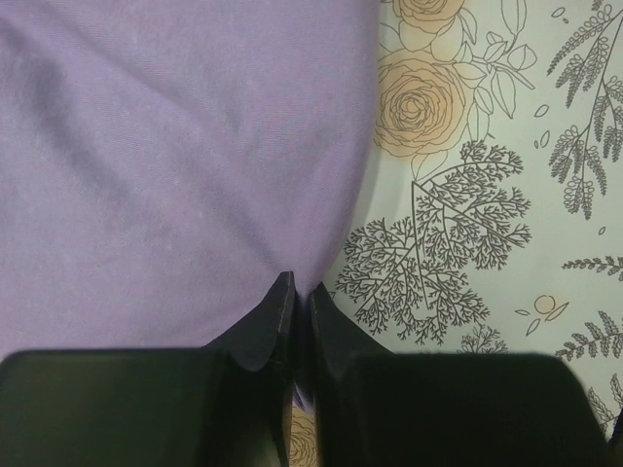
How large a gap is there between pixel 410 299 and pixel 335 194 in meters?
0.051

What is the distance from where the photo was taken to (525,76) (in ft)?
0.451

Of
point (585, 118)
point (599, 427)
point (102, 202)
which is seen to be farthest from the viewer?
point (102, 202)

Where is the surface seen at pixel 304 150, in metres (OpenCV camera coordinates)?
(0.000, -0.033, 0.147)

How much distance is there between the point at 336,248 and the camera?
0.147 meters

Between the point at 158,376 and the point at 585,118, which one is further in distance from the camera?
the point at 585,118

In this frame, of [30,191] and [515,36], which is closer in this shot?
[515,36]

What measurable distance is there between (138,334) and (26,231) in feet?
0.219

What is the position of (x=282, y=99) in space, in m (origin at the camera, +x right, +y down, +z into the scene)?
(-0.008, -0.053, 0.147)

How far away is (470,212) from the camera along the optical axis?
14.4 centimetres

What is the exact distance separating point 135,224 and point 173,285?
0.099ft

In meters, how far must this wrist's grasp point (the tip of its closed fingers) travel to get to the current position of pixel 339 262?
0.018

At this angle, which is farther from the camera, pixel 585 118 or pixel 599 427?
pixel 585 118

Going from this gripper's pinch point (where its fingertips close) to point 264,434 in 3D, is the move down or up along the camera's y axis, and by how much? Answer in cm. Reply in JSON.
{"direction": "down", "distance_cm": 1.7}

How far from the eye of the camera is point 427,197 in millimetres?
146

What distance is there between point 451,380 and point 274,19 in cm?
15.0

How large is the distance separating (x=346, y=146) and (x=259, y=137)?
34 millimetres

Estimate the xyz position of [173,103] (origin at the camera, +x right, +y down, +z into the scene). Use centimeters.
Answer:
(-5.2, -5.4, 15.3)

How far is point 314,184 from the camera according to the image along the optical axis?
0.479 ft

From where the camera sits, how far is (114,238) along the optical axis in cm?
16.2

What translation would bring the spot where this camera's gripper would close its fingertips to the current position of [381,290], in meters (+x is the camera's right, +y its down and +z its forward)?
(0.032, 0.003, 0.001)

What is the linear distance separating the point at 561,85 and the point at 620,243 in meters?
0.062

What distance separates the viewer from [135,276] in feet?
0.533

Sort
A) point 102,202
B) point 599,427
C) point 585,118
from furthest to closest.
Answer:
point 102,202, point 585,118, point 599,427

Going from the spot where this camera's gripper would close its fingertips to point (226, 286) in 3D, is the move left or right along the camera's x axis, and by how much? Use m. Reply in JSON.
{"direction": "left", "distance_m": 0.030}

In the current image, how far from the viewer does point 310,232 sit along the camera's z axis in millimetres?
146

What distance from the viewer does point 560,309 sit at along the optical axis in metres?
0.142
